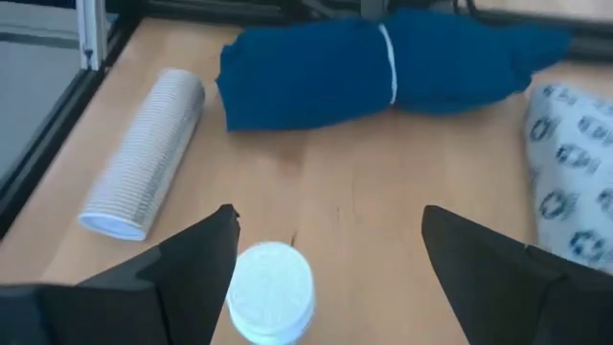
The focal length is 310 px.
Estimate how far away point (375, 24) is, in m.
0.31
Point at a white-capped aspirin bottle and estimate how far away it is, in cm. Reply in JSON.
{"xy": [271, 289], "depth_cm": 15.1}
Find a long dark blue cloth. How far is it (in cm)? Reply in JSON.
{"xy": [384, 62], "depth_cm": 29.8}
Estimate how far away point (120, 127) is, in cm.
31.7
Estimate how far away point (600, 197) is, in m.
0.25
